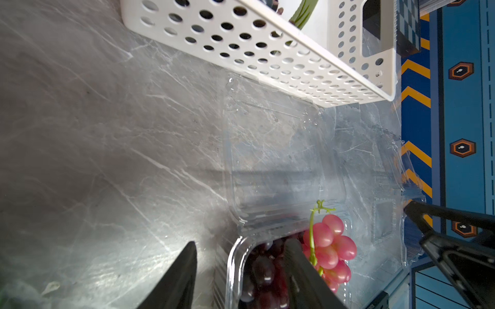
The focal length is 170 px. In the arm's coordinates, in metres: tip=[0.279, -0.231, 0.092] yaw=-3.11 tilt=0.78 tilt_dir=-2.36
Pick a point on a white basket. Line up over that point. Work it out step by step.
White basket: at (299, 68)
Where the gripper would land: (193, 214)
Error right in the image ≈ 0.074 m
Error up in the image ≈ 0.122 m
Image right, in the arm's axes = (cos(yaw), sin(yaw)) = (cos(-3.11), sin(-3.11)) = (-1.000, -0.032)
Image up, in the arm's axes = (-sin(yaw), cos(yaw)) = (0.032, -1.000)
Move = error right × image right + error up × image up = 0.074 × (-1.000, -0.032) + 0.122 × (0.032, -1.000) = (-0.070, -0.124) m
New position = tip + move = (0.279, -0.231) + (-0.070, -0.124) = (0.209, -0.355) m
Distance to move = √((-0.070)² + (-0.124)²) = 0.142 m
Lined up already (within 0.02 m)? 0.142 ≥ 0.02, so no
